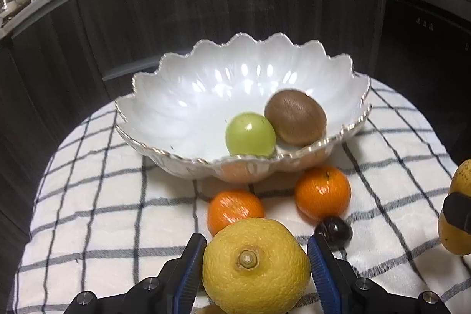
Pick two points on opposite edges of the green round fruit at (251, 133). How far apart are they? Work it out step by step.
Actual size ≈ 4.6 cm
Endpoints: (225, 132), (275, 135)
Apparent size = √((275 − 225)² + (135 − 132)²) = 50 px
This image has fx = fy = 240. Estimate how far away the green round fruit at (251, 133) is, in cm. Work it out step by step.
Depth = focal length × actual size / apparent size = 240 × 4.6 / 50 = 22.1 cm
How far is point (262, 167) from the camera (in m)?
0.165
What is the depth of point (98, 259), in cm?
17.5
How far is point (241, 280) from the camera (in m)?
0.086
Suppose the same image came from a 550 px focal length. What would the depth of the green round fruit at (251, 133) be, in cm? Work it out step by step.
Depth = focal length × actual size / apparent size = 550 × 4.6 / 50 = 50.6 cm
